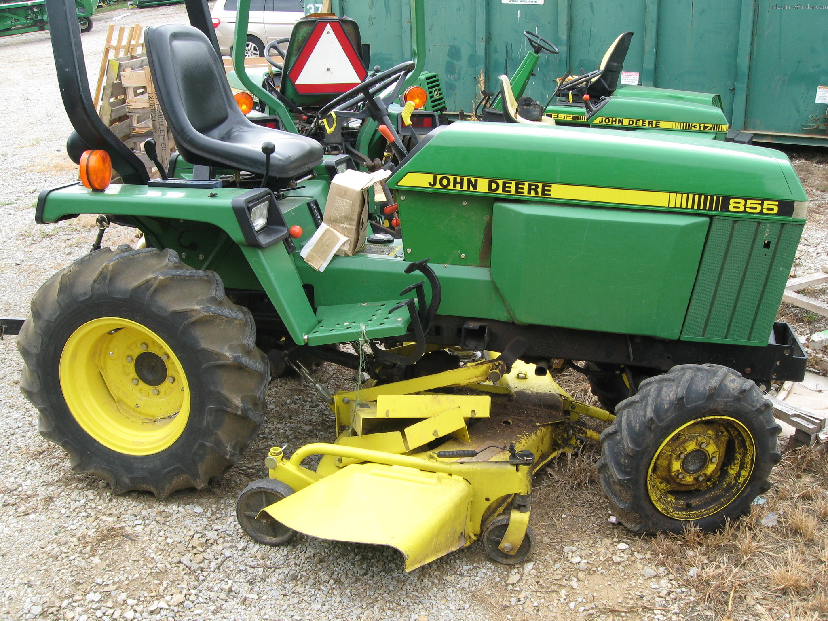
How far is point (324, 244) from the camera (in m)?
2.826
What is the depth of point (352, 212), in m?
2.871
